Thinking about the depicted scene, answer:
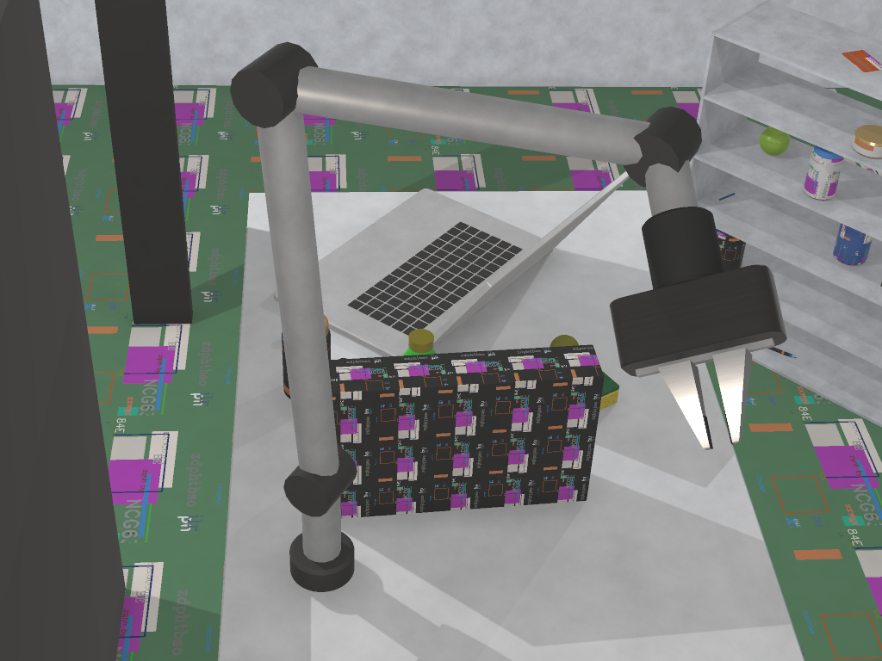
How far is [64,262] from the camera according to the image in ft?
7.010

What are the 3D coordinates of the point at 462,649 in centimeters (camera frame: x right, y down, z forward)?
(2.3, 33.7, 150.6)

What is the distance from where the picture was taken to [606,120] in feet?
4.150

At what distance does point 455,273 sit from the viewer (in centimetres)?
201.3

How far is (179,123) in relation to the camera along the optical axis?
4.094 meters

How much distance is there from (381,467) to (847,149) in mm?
1692

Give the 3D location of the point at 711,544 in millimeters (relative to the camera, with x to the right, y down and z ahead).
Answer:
(311, 246, 1639)

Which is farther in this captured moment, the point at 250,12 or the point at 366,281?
the point at 250,12

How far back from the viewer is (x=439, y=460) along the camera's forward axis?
1.612 metres

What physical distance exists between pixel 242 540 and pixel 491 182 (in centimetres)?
241.3

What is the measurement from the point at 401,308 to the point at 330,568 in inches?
19.64

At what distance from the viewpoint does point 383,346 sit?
6.168 feet

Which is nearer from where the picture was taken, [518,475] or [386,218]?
[518,475]

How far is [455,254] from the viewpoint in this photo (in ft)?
6.723

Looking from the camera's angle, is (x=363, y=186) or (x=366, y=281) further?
(x=363, y=186)

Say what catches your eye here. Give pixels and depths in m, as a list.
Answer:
- box (467, 429): 1.587 m

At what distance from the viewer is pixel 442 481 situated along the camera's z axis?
1.633m

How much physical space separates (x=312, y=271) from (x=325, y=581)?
0.392 m
